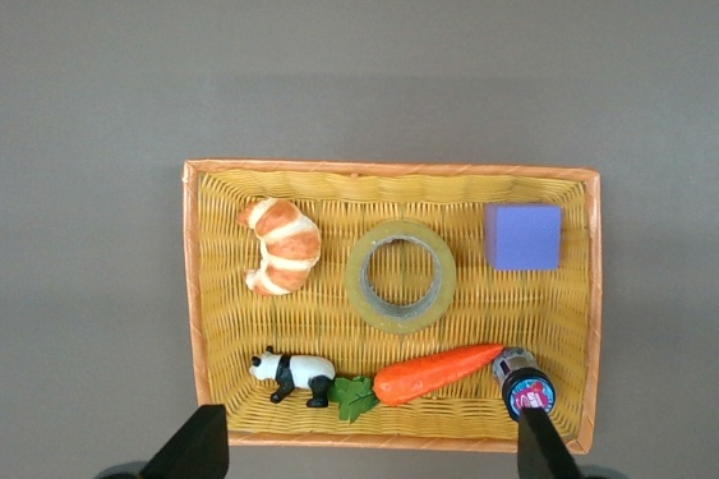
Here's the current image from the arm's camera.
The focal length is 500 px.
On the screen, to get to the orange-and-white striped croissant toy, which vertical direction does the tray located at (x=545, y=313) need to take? up
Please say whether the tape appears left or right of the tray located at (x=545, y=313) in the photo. left
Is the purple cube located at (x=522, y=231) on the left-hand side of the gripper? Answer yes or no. no
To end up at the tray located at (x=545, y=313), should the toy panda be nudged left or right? right
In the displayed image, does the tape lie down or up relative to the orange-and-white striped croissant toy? down
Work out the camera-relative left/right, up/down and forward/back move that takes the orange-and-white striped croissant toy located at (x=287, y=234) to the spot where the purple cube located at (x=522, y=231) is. right 0.225 m, up 0.002 m, back 0.016 m
